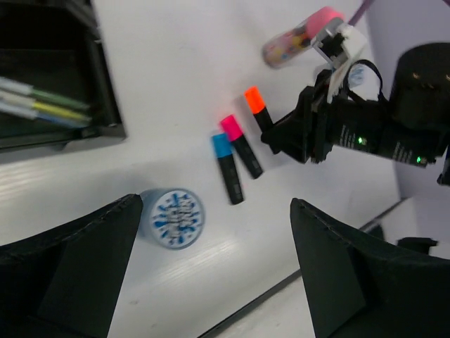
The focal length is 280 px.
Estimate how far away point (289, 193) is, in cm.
48.6
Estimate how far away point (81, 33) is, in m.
0.269
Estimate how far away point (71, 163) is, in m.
0.293
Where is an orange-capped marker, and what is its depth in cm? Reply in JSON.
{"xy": [255, 101], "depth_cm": 38.6}
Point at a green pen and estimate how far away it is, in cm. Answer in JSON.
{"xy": [10, 84], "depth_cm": 25.7}
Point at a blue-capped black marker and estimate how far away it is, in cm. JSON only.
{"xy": [222, 146], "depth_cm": 39.1}
